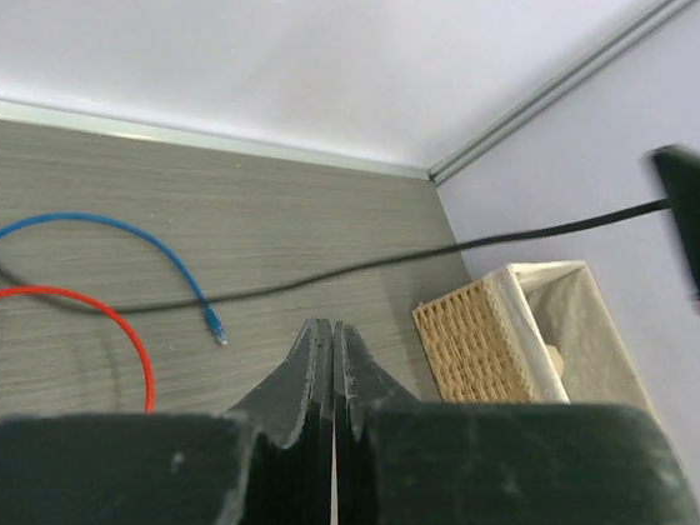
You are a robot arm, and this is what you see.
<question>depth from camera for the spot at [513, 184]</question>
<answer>approximately 90.1 cm</answer>
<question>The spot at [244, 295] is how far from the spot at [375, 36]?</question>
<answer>approximately 35.8 cm</answer>
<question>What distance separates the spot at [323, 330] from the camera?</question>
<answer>approximately 13.2 cm</answer>
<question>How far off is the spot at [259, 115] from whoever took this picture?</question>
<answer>approximately 68.1 cm</answer>
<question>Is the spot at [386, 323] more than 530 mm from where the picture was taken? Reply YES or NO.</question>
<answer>YES</answer>
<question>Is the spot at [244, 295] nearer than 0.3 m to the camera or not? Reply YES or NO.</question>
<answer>NO</answer>
